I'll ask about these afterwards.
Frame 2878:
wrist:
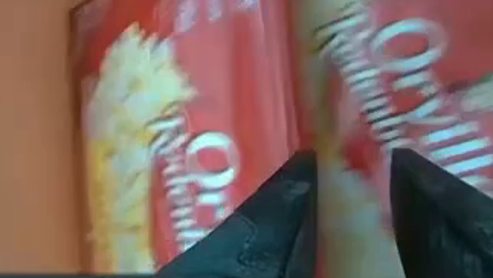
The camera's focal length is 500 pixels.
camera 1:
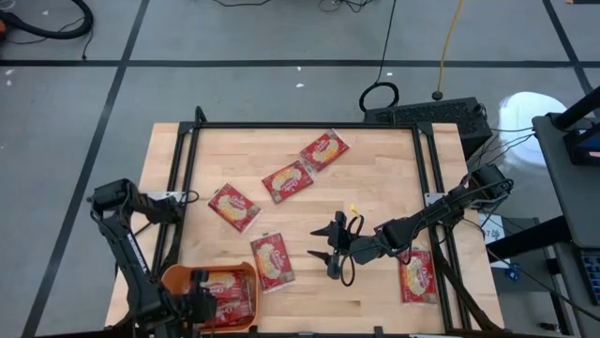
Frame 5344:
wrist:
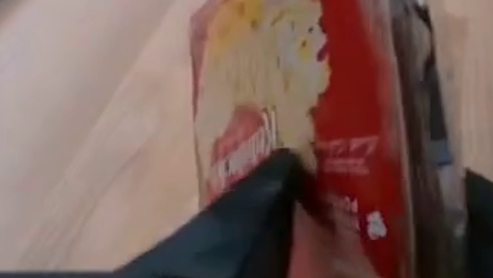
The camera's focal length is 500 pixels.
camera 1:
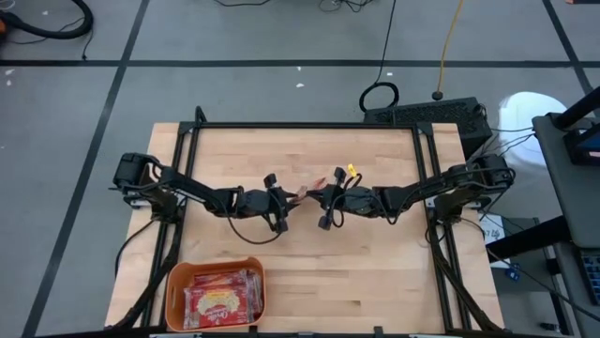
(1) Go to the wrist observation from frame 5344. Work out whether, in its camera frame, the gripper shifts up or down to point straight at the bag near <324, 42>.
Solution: up
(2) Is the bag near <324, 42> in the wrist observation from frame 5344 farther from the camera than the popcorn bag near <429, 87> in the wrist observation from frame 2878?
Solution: no
